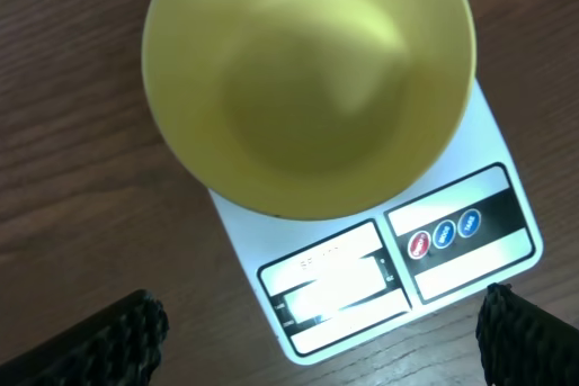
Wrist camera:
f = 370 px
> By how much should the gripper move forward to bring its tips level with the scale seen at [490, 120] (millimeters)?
The scale seen at [490, 120] is 115 millimeters ahead.
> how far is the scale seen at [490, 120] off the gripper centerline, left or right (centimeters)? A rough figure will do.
Something like 9 centimeters to the right.
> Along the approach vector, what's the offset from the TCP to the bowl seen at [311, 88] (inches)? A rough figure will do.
The bowl seen at [311, 88] is 4 inches ahead.
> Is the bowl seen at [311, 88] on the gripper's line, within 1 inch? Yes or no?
No.
